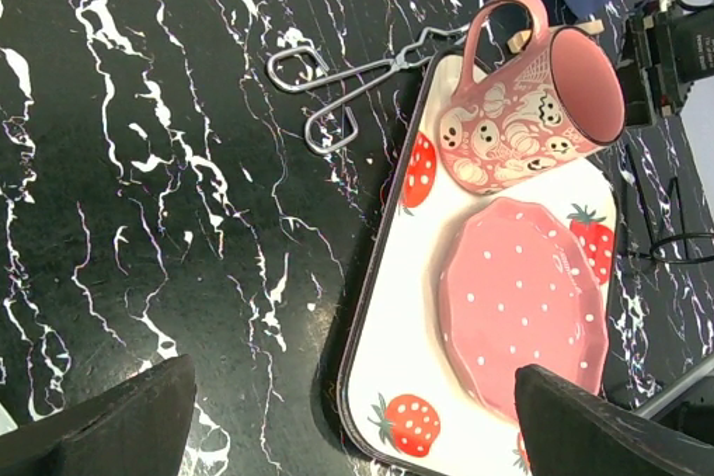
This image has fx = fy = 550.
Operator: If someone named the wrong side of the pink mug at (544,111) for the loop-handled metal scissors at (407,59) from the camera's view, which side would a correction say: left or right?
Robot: Left.
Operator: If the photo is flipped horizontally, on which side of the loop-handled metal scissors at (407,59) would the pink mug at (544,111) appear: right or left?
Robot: Left.
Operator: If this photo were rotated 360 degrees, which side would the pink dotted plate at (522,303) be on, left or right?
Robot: Right.
